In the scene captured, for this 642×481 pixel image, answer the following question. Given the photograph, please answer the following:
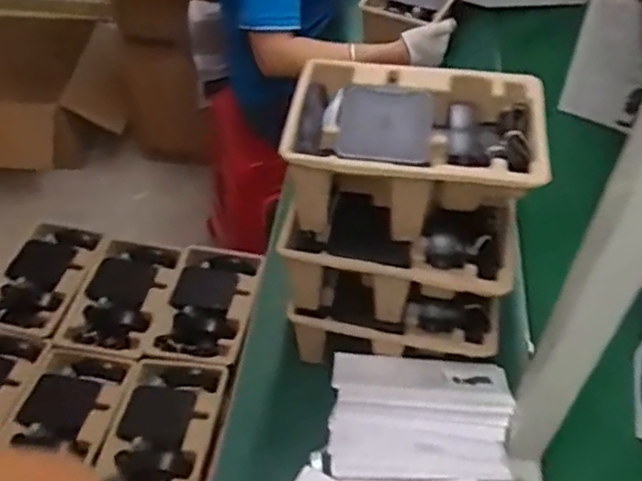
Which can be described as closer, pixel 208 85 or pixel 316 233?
pixel 316 233

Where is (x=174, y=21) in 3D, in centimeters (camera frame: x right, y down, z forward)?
(-38.4, -57.8, 173.7)

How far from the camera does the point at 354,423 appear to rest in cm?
68.8

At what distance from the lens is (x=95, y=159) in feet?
6.872

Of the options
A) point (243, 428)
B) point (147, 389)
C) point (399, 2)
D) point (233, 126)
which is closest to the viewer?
point (243, 428)

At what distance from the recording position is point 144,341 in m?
1.060

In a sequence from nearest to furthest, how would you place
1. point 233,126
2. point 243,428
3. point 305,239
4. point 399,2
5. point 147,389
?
1. point 305,239
2. point 243,428
3. point 147,389
4. point 399,2
5. point 233,126

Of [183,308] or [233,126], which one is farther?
[233,126]

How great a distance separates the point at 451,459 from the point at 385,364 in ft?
0.393

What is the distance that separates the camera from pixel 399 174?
54.6 cm

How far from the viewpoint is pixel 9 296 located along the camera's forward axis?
1126mm

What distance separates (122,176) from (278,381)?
4.771 feet

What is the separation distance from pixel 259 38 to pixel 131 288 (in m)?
0.479

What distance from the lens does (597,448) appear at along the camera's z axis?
0.900 meters

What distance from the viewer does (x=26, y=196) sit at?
209.4 centimetres

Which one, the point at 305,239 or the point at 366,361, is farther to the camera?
the point at 366,361

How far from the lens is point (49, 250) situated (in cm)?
119.7

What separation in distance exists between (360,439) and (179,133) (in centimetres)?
147.6

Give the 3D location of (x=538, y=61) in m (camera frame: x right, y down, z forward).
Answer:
(0.495, -0.407, 1.454)

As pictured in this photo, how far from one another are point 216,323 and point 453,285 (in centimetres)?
56.5

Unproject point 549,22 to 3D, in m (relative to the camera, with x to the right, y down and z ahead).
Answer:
(0.496, -0.474, 1.383)

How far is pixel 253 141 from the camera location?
173.3cm
